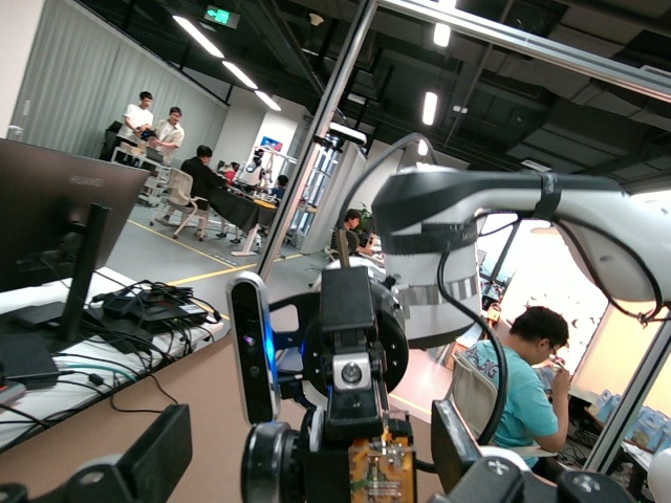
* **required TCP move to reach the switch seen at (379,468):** right by 2.8 centimeters; down by 3.0 centimeters; forward by 0.7 centimeters
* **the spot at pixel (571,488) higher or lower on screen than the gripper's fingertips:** lower
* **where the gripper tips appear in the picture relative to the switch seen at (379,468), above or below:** above
